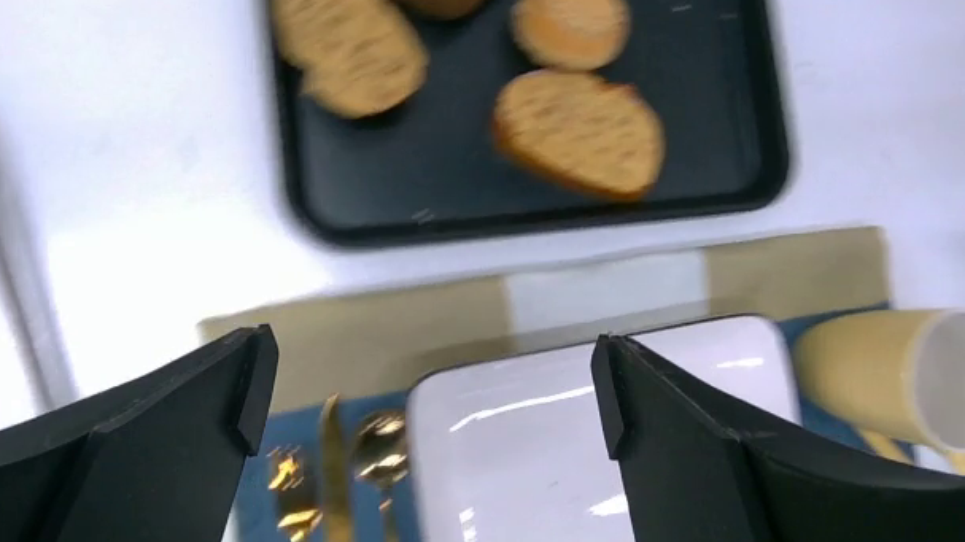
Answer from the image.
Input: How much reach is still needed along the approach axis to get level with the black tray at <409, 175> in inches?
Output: 8.3 inches
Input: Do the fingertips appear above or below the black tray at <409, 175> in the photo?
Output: below
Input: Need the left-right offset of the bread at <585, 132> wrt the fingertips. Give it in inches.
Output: 3.4 inches right
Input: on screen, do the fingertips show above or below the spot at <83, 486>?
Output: above
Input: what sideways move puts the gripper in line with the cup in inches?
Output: 9.9 inches right
